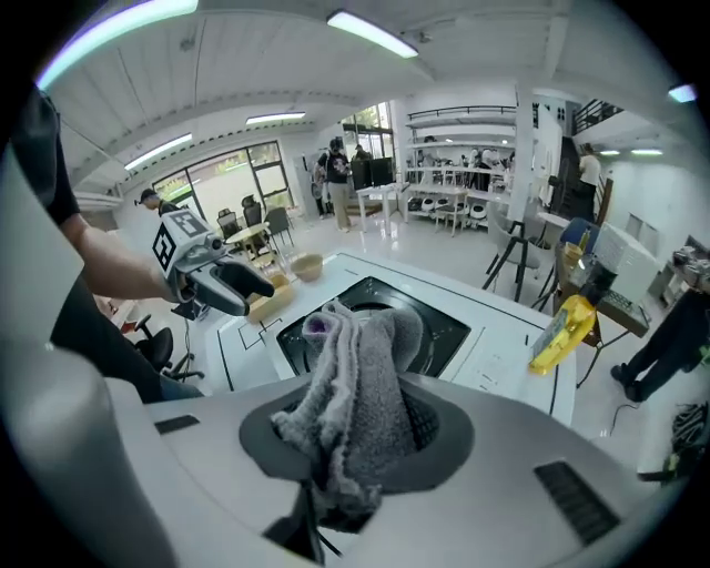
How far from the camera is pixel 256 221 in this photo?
2.47m

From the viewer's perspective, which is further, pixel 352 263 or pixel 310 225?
pixel 310 225

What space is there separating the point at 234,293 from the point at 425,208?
3670 millimetres

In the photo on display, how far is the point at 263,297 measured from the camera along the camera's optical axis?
0.50 m

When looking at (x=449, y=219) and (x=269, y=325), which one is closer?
(x=269, y=325)

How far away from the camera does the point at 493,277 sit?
1198mm

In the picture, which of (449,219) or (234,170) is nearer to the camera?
(449,219)

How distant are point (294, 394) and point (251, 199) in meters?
3.09

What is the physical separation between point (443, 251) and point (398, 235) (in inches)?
35.82

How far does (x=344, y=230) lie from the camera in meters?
3.51

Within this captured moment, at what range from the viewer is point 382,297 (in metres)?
0.30

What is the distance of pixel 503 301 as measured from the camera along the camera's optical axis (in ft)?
1.08

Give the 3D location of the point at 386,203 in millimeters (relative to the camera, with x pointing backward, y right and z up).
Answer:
(-2631, 484, 1376)

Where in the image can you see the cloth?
(355, 378)

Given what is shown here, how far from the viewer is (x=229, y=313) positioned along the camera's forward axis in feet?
0.60

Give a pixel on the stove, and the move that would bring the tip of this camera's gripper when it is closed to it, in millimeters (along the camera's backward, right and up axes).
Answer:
(445, 322), offset (-125, 138, -2)

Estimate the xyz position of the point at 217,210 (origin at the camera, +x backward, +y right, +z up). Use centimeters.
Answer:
(-352.5, -376.0, 203.2)

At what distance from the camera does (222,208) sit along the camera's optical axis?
11.769ft

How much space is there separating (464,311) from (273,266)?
298.8cm
